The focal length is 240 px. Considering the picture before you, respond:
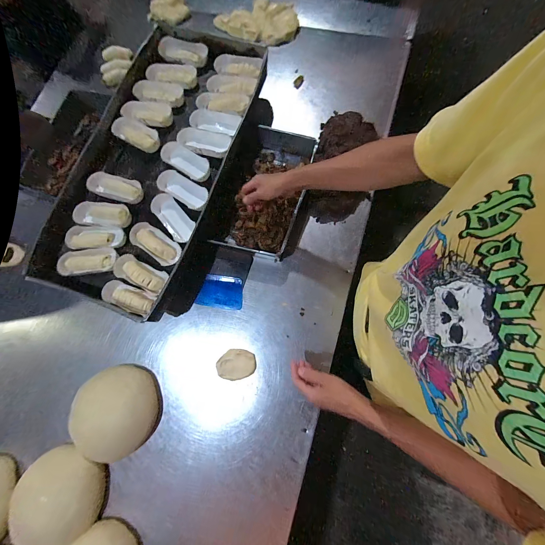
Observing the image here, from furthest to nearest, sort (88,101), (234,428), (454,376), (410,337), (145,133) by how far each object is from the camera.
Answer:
(88,101)
(145,133)
(234,428)
(410,337)
(454,376)

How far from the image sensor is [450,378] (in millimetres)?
227

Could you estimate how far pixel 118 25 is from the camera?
85.9 cm

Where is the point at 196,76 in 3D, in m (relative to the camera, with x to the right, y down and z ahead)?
(-0.224, -0.575, 0.715)

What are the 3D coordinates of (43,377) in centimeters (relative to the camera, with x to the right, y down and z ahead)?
(-64.1, 29.4, 68.4)

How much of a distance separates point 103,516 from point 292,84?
1254 mm

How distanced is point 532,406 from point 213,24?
125.8 cm

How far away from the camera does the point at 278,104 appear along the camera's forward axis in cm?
76.8

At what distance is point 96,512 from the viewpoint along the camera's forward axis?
1.803 feet

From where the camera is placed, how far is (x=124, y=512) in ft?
1.853

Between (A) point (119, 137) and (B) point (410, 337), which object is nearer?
(B) point (410, 337)

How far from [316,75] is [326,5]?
11.50 inches

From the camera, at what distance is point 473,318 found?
8.38 inches

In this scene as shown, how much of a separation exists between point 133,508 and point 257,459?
11.80 inches

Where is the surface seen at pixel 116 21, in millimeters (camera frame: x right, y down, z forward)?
(-542, -872, 847)

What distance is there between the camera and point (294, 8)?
2.698ft

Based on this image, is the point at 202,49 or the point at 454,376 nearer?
the point at 454,376

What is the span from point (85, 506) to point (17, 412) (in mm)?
309

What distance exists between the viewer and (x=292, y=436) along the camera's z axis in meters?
0.585

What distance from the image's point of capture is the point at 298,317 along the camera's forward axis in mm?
636

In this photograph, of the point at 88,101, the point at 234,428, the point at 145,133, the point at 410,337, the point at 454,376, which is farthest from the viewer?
the point at 88,101

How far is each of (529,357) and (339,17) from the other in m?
1.146

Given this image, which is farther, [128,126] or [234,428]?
[128,126]
